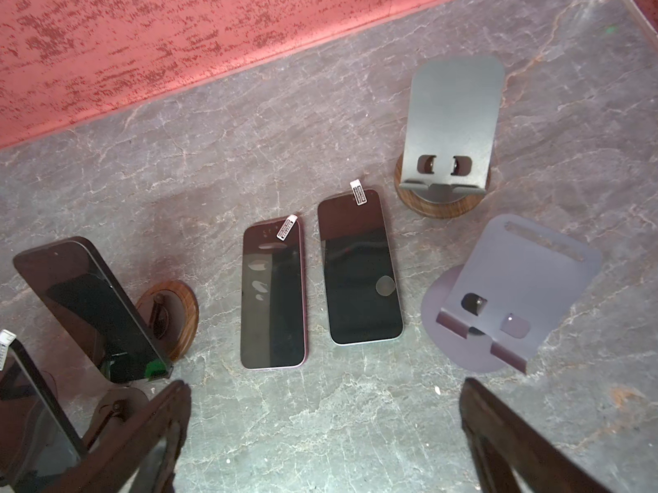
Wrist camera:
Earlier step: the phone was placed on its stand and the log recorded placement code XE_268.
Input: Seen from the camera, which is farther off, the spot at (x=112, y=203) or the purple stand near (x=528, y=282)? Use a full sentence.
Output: Comparing how far the spot at (x=112, y=203) and the purple stand near (x=528, y=282) are from the camera, the farther is the spot at (x=112, y=203).
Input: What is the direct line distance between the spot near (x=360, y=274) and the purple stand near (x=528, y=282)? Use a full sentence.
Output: The purple stand near (x=528, y=282) lies at a distance from the spot near (x=360, y=274) of about 13.9 cm.
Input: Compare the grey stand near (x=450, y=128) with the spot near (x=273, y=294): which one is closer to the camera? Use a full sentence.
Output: Between the grey stand near (x=450, y=128) and the spot near (x=273, y=294), the one more in the foreground is the grey stand.
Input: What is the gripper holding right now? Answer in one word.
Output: Nothing
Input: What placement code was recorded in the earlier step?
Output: XE_268
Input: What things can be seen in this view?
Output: There are phones, phone stands, a grey marbled surface, a reddish-pink surface along the top, and the dark gripper fingers.
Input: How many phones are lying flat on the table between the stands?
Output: Two phones are lying flat on the table.
